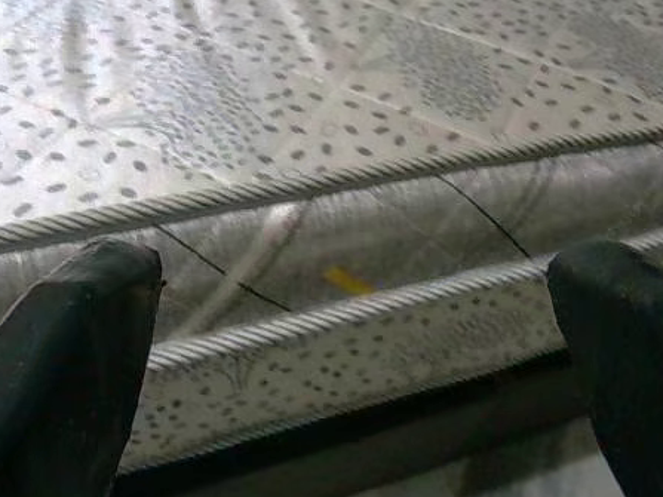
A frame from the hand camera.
Operator: Depth to the spot at (485, 321), please. (in inches) Round it.
Robot: approx. 15 in
Operator: depth of the spot at (168, 171)
(in inches) Round it.
Robot: approx. 11 in
Operator: In three-dimensional space, how far apart are the spot at (184, 454) and the spot at (257, 64) in inches? Round it.
Robot: approx. 10 in
Operator: Give the depth of the spot at (257, 64) relative to the camera. (in inches) Round it.
Robot: approx. 14 in
Operator: How far from the camera would you say the spot at (169, 327) is in inches? Round it.
Robot: approx. 11 in
